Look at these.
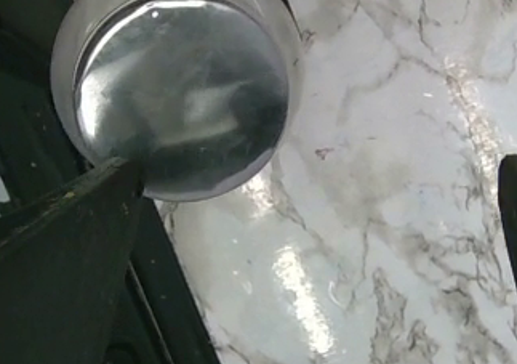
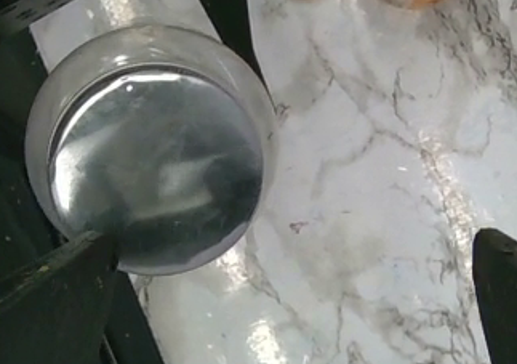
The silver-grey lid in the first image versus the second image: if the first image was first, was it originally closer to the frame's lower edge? no
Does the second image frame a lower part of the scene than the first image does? no
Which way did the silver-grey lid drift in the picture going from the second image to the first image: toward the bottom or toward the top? toward the top
